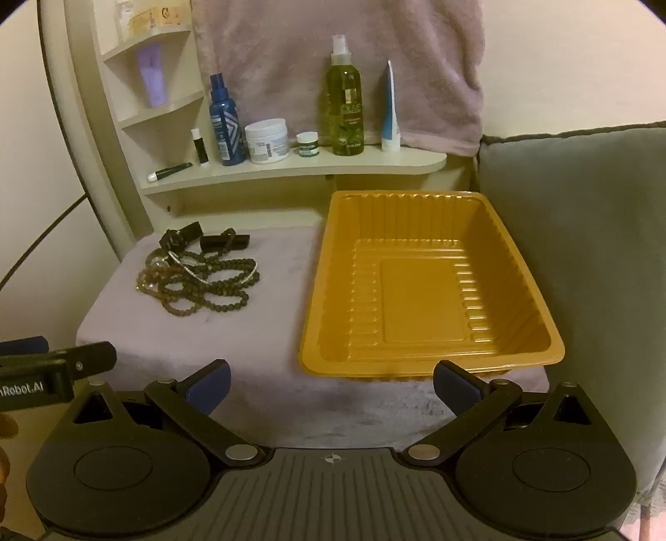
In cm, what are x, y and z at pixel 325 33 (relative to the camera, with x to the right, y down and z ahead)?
(-0.3, -35.6, 33.3)

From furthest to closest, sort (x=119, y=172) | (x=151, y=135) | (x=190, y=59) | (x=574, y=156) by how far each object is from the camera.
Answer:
(x=119, y=172) → (x=151, y=135) → (x=190, y=59) → (x=574, y=156)

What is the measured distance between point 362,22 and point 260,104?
205 mm

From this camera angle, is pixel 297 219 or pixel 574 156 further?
pixel 297 219

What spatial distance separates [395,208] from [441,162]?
0.337 feet

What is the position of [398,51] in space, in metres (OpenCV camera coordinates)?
(0.100, -0.330, 0.339)

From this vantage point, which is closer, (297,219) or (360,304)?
(360,304)

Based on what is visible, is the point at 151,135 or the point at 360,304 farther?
the point at 151,135

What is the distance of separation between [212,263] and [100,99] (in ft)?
1.540

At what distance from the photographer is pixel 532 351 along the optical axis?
223mm

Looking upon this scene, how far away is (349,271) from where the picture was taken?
0.366 m

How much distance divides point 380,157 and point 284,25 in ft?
0.832

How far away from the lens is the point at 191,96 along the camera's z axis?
1.287 ft

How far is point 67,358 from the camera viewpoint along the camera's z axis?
0.124m

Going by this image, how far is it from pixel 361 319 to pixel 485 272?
162 millimetres

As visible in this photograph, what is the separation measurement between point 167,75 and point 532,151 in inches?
22.72

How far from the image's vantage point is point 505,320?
0.910 ft

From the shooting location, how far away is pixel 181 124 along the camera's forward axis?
0.465m

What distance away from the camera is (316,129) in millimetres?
444

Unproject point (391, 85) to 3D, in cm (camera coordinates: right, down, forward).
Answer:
(8.7, -26.9, 34.9)

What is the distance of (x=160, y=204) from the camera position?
1.695 feet

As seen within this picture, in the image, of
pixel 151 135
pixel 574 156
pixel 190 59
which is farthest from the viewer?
pixel 151 135

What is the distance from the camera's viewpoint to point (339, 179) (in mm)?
431
